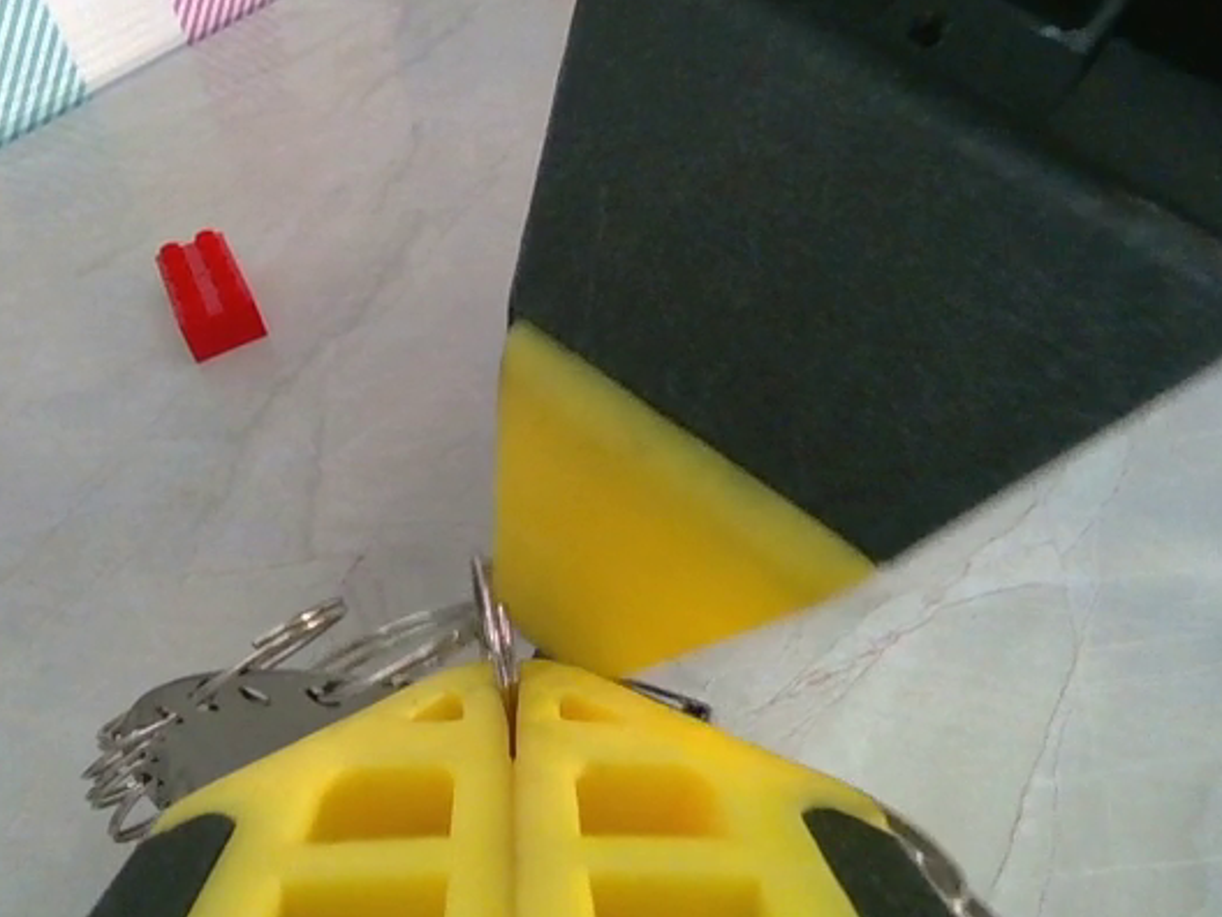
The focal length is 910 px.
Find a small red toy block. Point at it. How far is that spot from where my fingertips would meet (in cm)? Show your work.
Where the fingertips would meet: pixel (515, 717), depth ≈ 9.3 cm
Small red toy block: pixel (214, 306), depth ≈ 37.1 cm
Forward = object depth − fingertip depth = 37.1 − 9.3 = 27.8 cm
Right of the fingertips ≈ -12.1 cm
Down from the fingertips ≈ -6.2 cm
Total distance = √(forward² + right² + down²) = √(27.8² + (-12.1)² + (-6.2)²) = 30.9 cm
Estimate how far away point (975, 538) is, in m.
0.261
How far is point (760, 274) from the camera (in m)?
0.069
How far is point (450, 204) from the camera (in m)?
0.437
